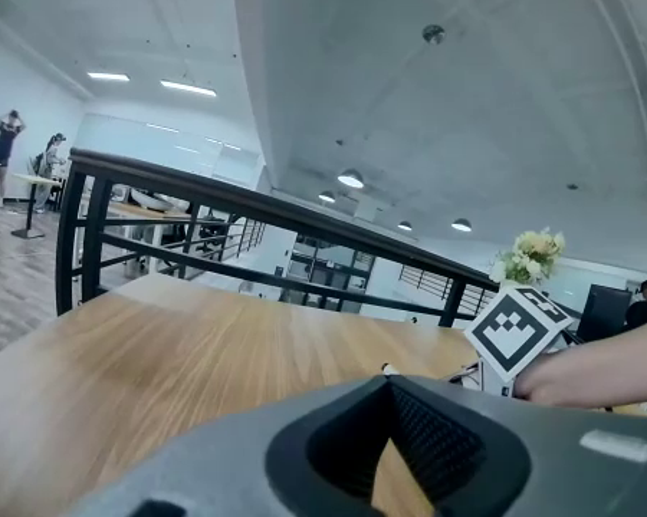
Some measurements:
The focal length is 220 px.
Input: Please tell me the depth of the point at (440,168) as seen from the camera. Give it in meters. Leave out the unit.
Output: 4.07
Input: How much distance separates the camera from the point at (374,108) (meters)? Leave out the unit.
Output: 3.13
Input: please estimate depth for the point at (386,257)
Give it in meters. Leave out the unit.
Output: 0.76
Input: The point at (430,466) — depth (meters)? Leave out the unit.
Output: 0.06
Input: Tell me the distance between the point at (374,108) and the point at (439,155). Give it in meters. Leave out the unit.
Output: 1.62
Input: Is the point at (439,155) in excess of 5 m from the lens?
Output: No
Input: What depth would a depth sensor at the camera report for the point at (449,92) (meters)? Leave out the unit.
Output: 2.26
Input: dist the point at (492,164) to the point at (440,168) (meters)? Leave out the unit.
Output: 1.13
